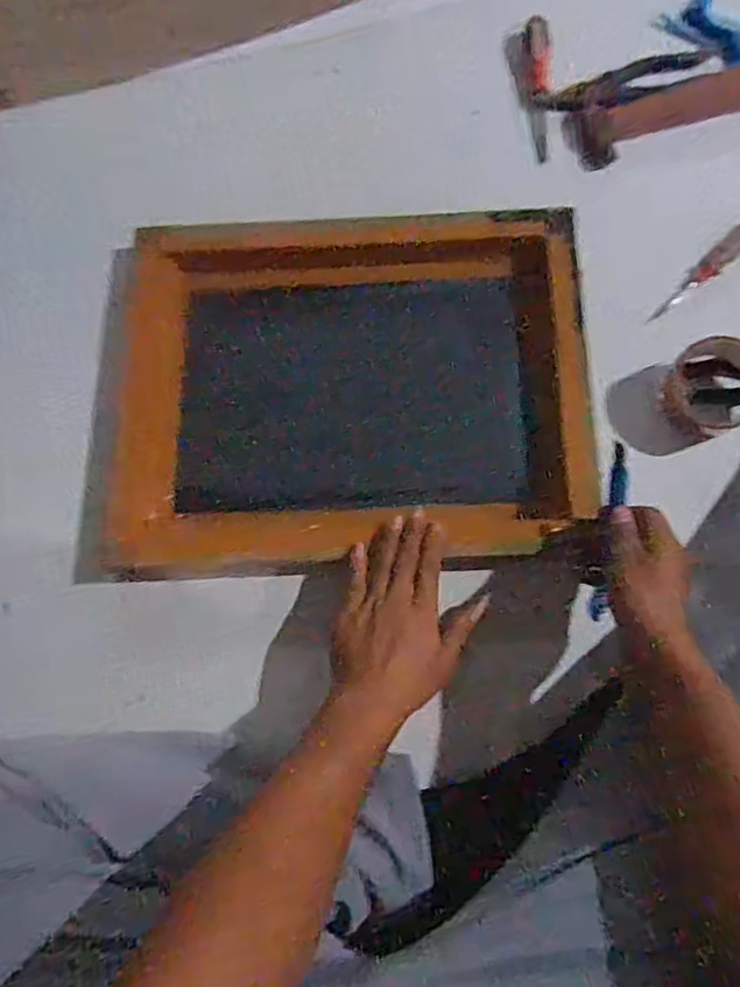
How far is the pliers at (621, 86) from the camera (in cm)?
73.5
